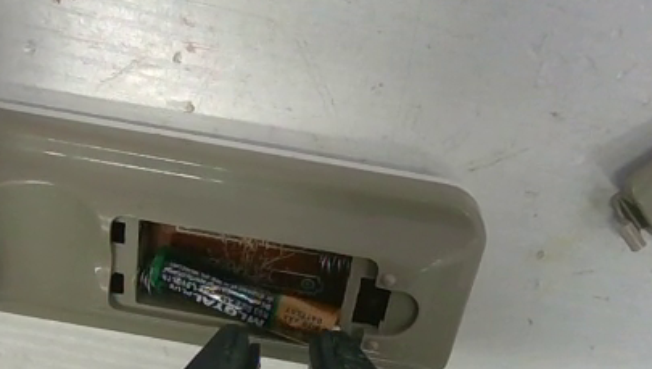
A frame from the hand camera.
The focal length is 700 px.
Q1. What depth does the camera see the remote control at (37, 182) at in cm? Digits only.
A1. 14.0

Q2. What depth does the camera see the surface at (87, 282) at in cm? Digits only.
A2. 14.8

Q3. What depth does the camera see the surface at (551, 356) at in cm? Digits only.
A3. 17.9

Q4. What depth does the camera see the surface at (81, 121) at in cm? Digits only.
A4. 14.8

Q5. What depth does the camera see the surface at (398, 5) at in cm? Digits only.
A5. 14.6

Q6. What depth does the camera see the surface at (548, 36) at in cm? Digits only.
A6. 14.7

